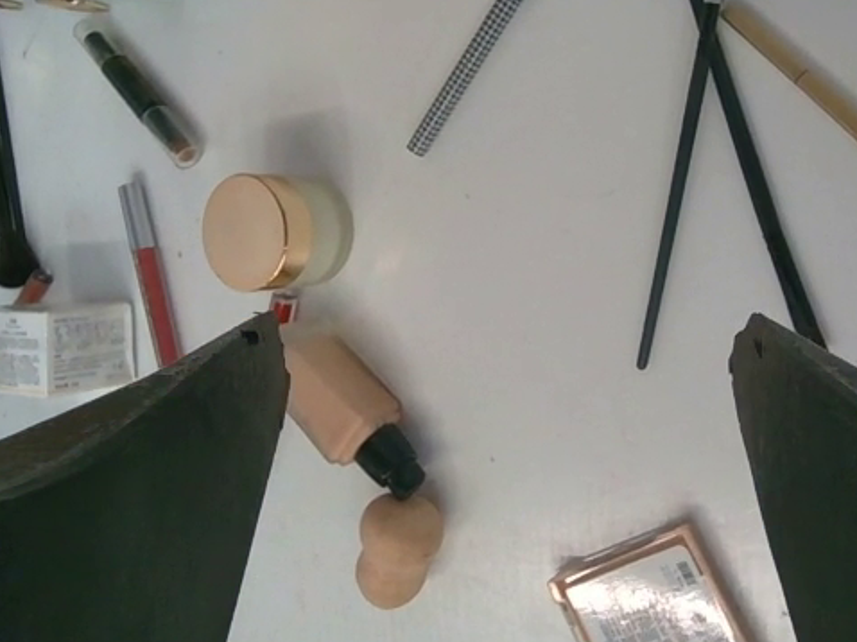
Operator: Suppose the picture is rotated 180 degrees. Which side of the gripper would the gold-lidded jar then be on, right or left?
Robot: right
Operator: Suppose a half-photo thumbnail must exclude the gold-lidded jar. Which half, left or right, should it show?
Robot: right
